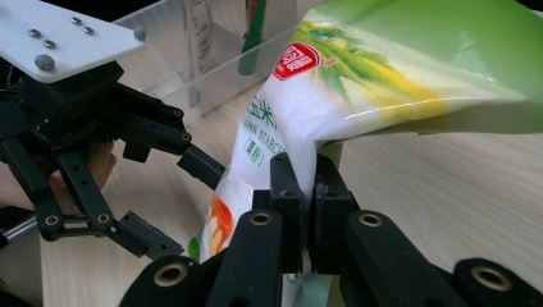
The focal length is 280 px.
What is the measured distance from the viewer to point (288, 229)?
0.250 ft

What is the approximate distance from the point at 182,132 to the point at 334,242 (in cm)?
16.0

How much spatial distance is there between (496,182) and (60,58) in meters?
0.290

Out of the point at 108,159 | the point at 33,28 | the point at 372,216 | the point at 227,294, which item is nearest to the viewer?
the point at 227,294

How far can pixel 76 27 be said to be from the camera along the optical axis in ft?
0.462

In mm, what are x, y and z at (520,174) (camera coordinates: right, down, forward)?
(190, 16, 210)

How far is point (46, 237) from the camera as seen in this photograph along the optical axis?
5.49 inches

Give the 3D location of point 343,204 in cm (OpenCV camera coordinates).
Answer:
(1.9, 1.3, 7.3)

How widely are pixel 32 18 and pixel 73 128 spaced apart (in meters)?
0.058

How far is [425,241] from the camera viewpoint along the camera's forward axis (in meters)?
0.192

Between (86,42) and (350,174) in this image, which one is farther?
(350,174)

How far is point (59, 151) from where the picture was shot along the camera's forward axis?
157 mm

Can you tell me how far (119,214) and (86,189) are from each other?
0.124m

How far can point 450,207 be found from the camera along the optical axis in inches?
8.03

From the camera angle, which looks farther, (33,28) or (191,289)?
(33,28)

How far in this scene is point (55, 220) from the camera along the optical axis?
14.1cm

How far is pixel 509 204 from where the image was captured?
0.198 meters
